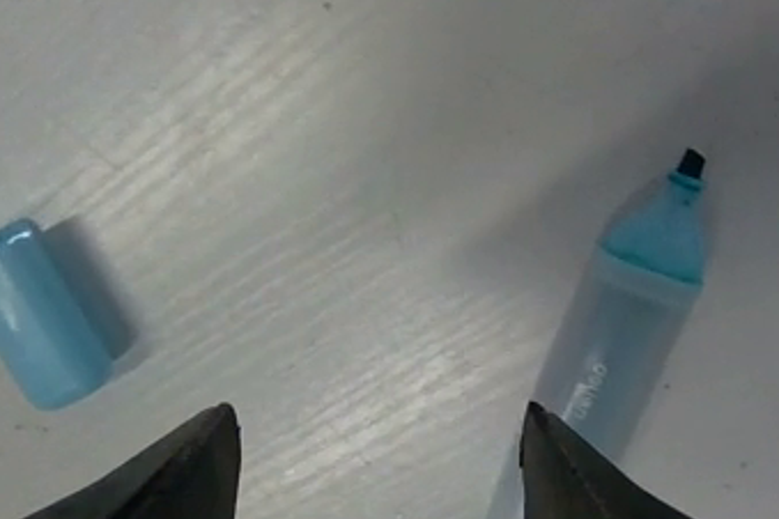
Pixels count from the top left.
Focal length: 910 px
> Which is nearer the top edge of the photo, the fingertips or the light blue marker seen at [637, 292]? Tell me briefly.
The light blue marker seen at [637, 292] is closer to the top edge than the fingertips.
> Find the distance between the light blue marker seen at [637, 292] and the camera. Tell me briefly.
Approximately 189 mm.
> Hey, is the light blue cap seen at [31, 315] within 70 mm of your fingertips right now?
no
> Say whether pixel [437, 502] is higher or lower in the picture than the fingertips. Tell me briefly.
In the picture, pixel [437, 502] appears lower than the fingertips.
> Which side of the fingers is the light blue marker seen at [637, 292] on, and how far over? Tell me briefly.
Probably 53 mm right.
